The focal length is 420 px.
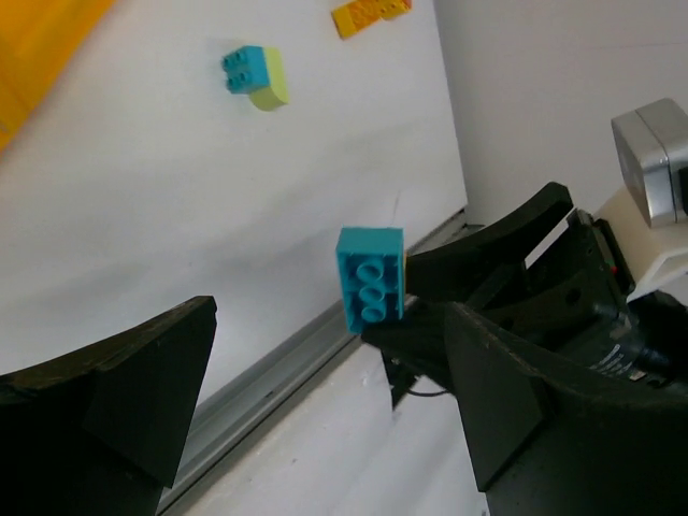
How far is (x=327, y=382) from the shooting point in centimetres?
46.0

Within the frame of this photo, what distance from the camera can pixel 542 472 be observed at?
0.246 feet

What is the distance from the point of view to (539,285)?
23.2 cm

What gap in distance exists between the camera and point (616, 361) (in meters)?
0.210

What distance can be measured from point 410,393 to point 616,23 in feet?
1.937

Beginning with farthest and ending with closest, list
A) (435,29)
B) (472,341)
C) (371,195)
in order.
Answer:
(435,29) > (371,195) > (472,341)

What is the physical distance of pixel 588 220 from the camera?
0.224 meters

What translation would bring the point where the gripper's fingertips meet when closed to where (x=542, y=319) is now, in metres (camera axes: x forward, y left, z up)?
(0.039, -0.095, -0.009)

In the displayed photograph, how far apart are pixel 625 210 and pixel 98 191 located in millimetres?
316

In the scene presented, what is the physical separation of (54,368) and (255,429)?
1.133 ft

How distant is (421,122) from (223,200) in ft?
1.246

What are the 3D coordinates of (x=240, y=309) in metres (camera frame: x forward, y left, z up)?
(0.376, 0.092, -0.042)

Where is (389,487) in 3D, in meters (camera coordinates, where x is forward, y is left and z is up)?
(0.566, -0.062, -0.305)

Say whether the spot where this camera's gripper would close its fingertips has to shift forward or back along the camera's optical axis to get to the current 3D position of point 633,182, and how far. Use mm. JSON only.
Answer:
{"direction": "forward", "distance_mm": 36}

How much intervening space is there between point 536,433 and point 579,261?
155mm

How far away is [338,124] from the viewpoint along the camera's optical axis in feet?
1.578

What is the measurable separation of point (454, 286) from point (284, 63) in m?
0.290

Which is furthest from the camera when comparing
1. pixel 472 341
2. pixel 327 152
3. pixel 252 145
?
pixel 327 152

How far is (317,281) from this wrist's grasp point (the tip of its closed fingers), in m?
0.305

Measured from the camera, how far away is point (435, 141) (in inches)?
26.22

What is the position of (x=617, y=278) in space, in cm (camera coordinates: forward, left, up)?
(19.4, -12.7, -0.8)

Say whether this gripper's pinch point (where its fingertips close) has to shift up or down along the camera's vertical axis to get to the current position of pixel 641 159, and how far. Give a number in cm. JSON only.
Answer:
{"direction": "up", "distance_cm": 5.8}

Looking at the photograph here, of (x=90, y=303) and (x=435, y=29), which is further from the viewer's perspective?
(x=435, y=29)

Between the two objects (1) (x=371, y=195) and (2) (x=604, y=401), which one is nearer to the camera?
(2) (x=604, y=401)

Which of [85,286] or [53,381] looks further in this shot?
[85,286]

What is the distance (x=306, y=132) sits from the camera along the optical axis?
44.2 centimetres

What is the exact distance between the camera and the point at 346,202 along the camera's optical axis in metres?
0.493
